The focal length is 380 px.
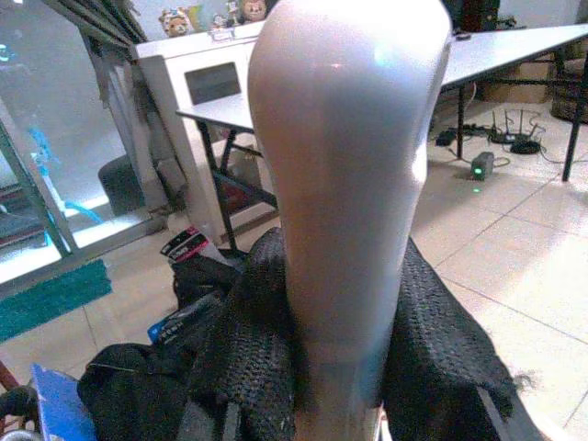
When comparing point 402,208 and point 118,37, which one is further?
point 118,37

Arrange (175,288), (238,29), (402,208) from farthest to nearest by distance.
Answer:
(238,29) → (175,288) → (402,208)

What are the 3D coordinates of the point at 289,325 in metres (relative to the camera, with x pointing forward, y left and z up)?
(0.066, 0.001, -0.018)

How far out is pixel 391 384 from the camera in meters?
0.066

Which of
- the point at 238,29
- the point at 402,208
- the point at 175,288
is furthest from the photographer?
the point at 238,29

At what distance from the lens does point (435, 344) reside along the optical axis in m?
0.058

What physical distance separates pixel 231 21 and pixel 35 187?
3.554ft

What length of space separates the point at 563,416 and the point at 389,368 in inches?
40.59

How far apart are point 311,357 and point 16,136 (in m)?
1.771

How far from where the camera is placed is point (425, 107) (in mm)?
61

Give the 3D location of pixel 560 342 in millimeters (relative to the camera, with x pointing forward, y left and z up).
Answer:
(969, -694, -310)

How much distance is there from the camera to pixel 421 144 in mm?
62

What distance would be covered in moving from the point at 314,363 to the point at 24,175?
1.794m

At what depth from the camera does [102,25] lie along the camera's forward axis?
1368mm

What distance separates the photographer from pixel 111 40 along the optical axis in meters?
1.401

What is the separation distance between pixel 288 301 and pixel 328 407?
2.3 cm

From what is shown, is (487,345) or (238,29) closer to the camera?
(487,345)

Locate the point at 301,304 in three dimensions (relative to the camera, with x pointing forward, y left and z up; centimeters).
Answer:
(6.2, -0.1, -1.4)

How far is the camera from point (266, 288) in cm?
6.8

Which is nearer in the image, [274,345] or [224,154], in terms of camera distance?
[274,345]

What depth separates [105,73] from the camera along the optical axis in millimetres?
1488

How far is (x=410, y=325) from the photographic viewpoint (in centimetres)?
6.2

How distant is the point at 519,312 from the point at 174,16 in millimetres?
1589
